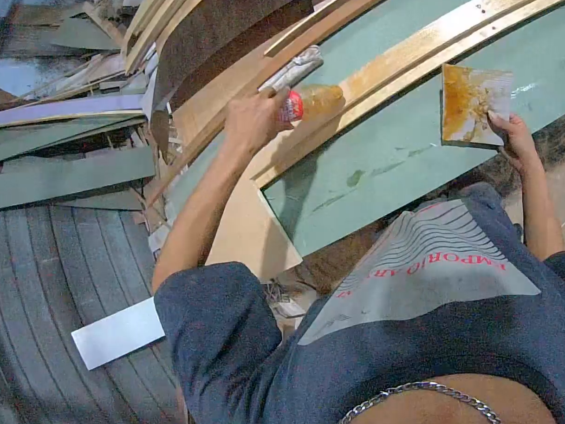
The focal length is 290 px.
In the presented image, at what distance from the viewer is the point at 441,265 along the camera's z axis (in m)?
0.254

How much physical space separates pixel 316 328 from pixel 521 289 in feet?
0.655

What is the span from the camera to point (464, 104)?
40.2cm

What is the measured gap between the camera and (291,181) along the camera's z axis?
2.373 feet

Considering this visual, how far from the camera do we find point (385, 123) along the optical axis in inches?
21.82

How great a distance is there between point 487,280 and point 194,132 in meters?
0.981

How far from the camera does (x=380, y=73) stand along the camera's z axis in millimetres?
490

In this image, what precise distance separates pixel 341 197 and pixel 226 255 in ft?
1.406

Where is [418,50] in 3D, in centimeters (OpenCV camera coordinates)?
(24.5, -31.1, 43.6)

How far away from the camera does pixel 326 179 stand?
66.3cm

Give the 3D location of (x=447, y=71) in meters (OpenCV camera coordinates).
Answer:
(0.277, -0.248, 0.393)

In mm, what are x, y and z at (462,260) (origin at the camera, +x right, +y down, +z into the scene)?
(183, 53, 249)

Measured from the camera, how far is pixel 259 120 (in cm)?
41.2

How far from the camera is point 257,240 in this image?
2.519 feet

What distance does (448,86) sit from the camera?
0.406 meters
